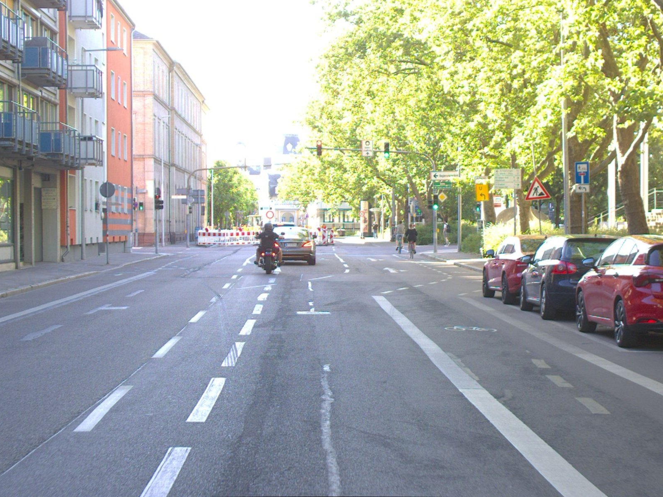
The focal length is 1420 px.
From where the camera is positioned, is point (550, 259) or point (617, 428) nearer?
point (617, 428)

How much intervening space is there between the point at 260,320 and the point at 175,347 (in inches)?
202

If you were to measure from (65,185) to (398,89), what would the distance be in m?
23.6

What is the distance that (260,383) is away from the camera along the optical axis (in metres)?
13.9

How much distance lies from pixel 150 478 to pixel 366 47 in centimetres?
5307

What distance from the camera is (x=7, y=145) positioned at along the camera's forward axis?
3864 cm

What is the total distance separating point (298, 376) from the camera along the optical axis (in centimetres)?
1482

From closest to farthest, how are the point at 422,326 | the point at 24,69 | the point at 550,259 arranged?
the point at 422,326 → the point at 550,259 → the point at 24,69

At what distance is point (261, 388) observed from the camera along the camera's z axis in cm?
1359

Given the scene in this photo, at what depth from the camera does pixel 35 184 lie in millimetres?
48929

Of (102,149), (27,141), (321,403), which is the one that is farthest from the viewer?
(102,149)

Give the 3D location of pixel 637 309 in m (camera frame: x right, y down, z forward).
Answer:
(3.98, 0.79, 18.48)

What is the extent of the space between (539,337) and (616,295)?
4.34 feet

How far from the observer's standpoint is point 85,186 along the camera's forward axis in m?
57.6

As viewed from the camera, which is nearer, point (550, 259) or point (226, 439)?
point (226, 439)

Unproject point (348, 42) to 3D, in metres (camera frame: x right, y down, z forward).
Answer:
(0.74, -9.04, 62.66)

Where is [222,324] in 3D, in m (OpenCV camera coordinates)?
(-1.69, 1.18, 22.04)

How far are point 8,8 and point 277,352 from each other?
2873cm

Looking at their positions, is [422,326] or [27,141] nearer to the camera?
[422,326]

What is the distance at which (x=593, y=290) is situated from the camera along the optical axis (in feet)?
71.6

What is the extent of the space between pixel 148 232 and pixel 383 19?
21.3 meters

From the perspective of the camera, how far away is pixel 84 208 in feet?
181

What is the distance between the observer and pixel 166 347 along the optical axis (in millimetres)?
18010
